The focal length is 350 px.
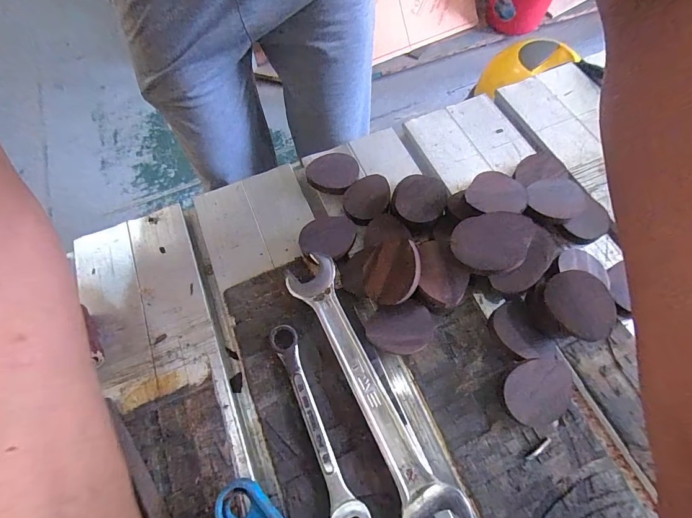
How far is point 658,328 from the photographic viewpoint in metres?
0.115

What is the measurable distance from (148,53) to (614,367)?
0.623 m

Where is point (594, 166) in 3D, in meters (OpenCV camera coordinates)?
(0.208, -0.077, 0.296)

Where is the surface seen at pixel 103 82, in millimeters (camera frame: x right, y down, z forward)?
(-1007, -734, 1470)

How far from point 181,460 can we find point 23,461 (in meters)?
0.111

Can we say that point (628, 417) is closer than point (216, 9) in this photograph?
Yes

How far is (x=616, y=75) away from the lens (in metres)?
0.181

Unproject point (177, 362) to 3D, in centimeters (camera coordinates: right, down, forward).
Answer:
(-11.7, 7.2, 24.6)

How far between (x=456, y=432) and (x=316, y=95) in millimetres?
524

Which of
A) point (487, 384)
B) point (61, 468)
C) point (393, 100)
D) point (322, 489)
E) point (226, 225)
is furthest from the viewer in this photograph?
point (393, 100)

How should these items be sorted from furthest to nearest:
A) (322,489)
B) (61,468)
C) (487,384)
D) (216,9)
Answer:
1. (216,9)
2. (487,384)
3. (322,489)
4. (61,468)

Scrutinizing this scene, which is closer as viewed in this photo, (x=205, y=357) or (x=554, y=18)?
(x=205, y=357)

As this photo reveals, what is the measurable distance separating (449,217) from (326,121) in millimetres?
400

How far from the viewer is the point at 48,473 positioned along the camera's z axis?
124mm

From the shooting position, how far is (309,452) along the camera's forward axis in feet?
0.706

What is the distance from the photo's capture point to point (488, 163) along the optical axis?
306 mm

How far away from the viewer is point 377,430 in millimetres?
213

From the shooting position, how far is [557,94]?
0.340m

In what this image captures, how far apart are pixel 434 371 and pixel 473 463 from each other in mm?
55

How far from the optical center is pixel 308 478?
8.27 inches

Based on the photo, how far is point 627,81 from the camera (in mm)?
173

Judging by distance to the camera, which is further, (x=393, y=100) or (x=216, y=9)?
(x=393, y=100)

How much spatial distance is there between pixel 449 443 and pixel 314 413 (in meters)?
0.085
